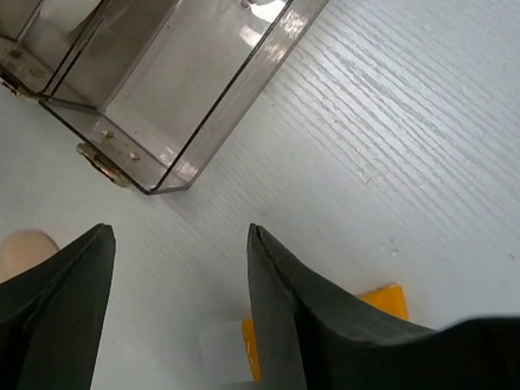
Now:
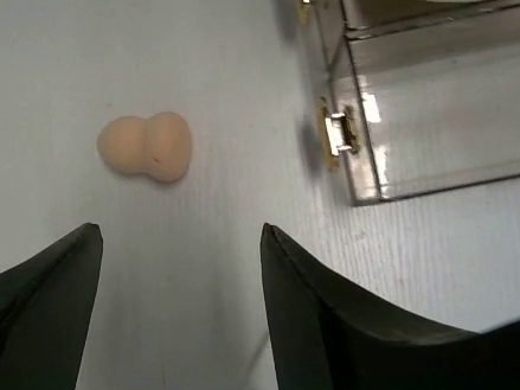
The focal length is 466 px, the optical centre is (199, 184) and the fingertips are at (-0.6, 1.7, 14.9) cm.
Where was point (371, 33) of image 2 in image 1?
[58, 79]
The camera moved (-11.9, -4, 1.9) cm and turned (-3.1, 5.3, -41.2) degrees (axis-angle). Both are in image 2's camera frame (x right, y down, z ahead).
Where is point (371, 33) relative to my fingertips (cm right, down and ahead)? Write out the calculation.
In image 1: (58, 79)
Lens distortion: small
Corrected for the turn = (58, 79) rotated by (3.1, -5.3, 41.2) degrees = (129, -34)
Disparity in x = 129 − 371 = -242 px
Pixels from centre = 129 − 199 = -70 px
Depth = (focal length × move right − pixels from centre × move ahead) ÷ disparity = (466 × (-11.9) − (-70) × 1.9) ÷ (-242) = (-5545.4 − (-133)) ÷ (-242) = -5412.4 ÷ (-242) = 22.4 cm
Right of the camera = (x − centre x) × depth ÷ focal length = (371 − 199) × 22.4 ÷ 466 = 8.3 cm
Down from the camera = (y − centre y) × depth ÷ focal length = (33 − 184) × 22.4 ÷ 466 = -7.3 cm
From the fingertips = (right, down, depth) − fingertips = (8.3, -7.3, 22.4) − (-0.6, 1.7, 14.9) = (8.9, -9.0, 7.5) cm
Between the fingers? no
